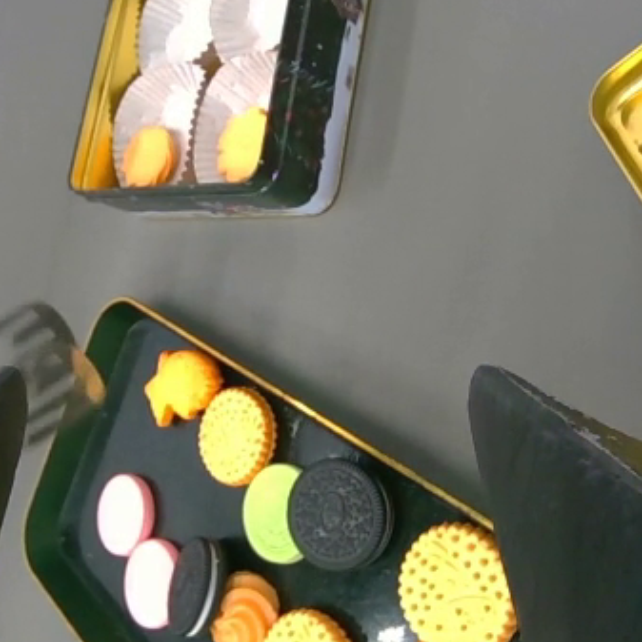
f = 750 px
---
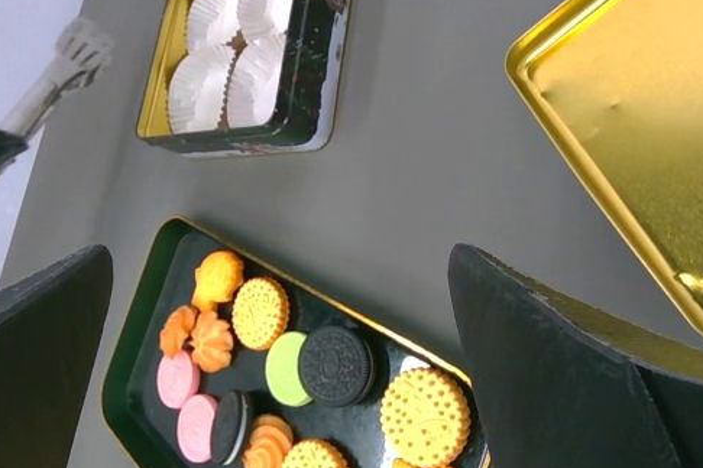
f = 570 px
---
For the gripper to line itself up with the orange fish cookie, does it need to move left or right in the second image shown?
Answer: left
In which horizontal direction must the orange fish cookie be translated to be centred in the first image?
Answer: right
